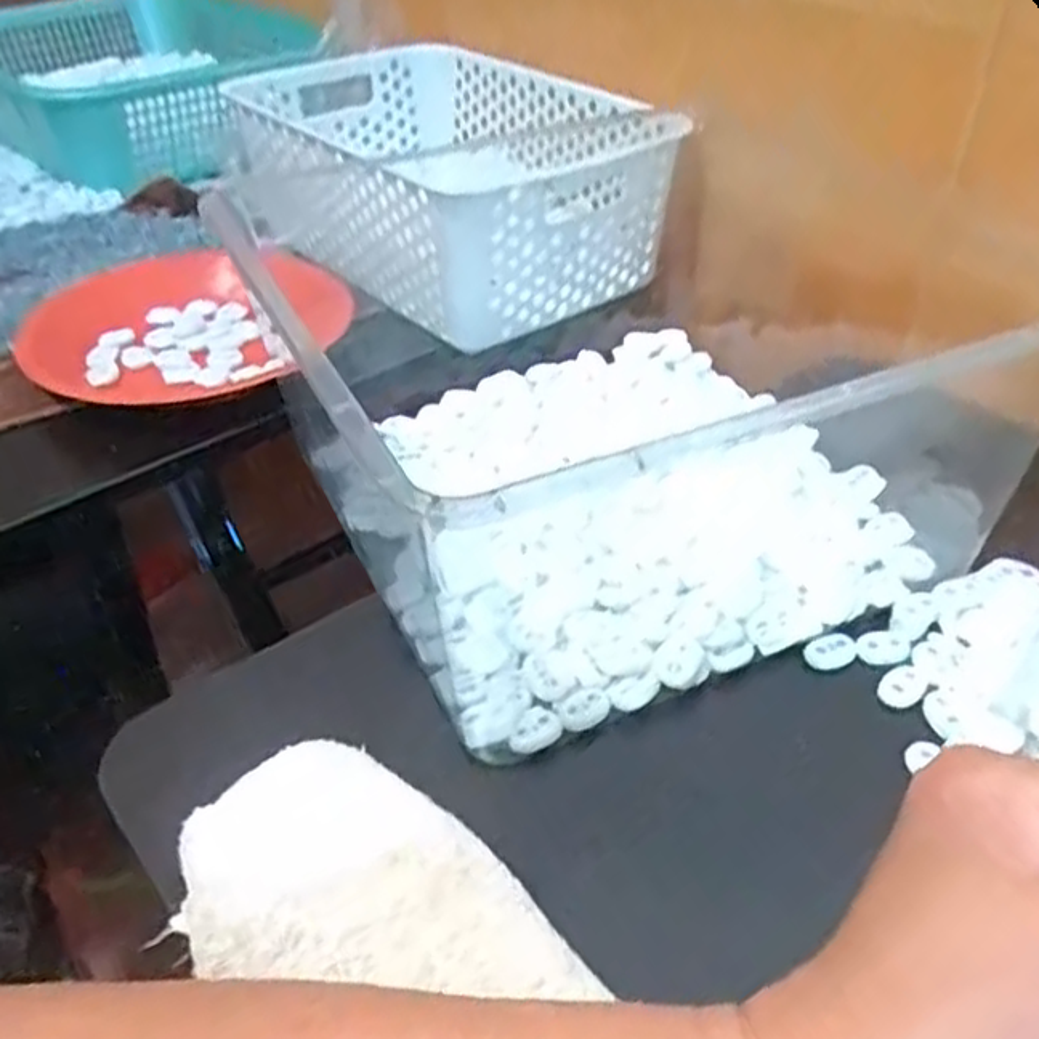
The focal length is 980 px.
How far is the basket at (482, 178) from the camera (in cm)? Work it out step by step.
Opposite edges: (222, 93), (664, 218)
Real size ≈ 33.6 cm
Apparent size = √((664 - 222)² + (218 - 93)²) = 459 px
Depth = focal length · real size / apparent size = 980 · 33.6 / 459 = 71.7 cm
